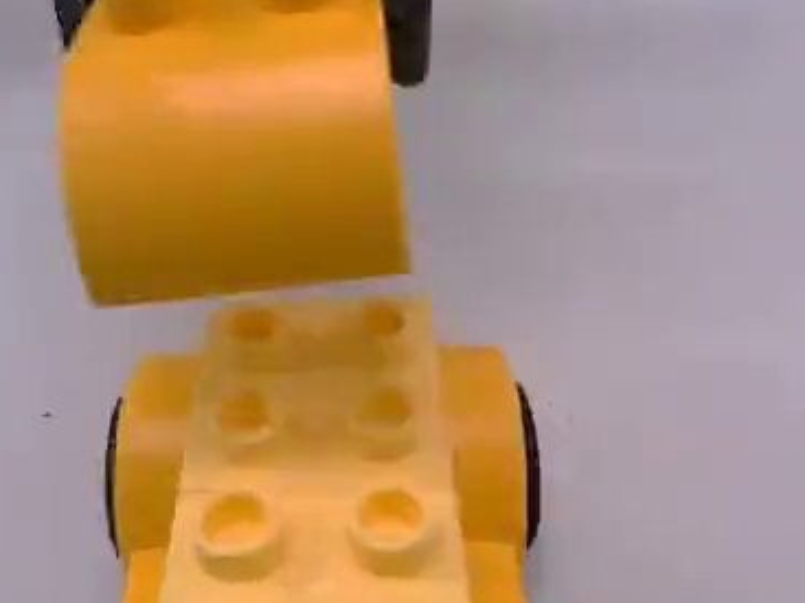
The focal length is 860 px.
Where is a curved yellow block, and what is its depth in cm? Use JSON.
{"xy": [227, 130], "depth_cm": 7.6}
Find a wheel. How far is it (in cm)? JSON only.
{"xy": [110, 454], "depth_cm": 12.5}
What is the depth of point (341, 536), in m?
0.093
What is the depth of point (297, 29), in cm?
8.1
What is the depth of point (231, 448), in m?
0.102
